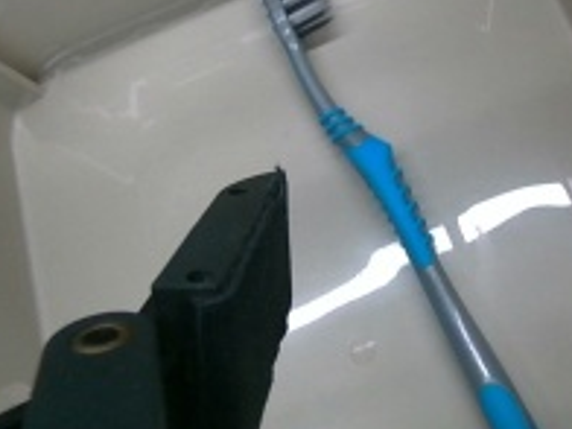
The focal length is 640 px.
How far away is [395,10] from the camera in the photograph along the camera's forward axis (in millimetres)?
185

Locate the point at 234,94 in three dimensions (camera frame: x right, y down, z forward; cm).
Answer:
(-1.5, -3.6, 19.5)

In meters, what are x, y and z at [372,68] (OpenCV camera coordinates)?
(0.026, -0.043, 0.183)

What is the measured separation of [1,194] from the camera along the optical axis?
8.03 inches

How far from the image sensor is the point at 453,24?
0.178 meters

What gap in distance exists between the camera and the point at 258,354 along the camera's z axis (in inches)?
3.34

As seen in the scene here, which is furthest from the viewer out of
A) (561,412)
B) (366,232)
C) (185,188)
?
(185,188)

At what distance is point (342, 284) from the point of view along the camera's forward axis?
17.1 centimetres

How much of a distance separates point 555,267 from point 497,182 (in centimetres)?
2.7

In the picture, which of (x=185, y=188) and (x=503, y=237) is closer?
(x=503, y=237)

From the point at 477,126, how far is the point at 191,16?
0.324ft

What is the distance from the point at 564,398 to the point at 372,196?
0.071 metres

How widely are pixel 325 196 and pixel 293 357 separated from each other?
44 mm

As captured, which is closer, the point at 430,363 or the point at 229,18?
the point at 430,363

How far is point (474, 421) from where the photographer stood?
15.3 cm

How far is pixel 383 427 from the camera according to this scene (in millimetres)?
159

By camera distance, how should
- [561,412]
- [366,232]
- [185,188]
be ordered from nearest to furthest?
[561,412], [366,232], [185,188]

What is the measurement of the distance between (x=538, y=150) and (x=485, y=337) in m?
0.052

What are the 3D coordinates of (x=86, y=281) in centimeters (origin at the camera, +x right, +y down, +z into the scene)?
(-5.6, 1.9, 19.7)

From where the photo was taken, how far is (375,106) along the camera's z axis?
0.180 m

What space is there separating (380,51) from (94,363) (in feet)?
0.460

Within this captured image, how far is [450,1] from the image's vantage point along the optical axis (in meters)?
0.180

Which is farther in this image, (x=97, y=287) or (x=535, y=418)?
(x=97, y=287)
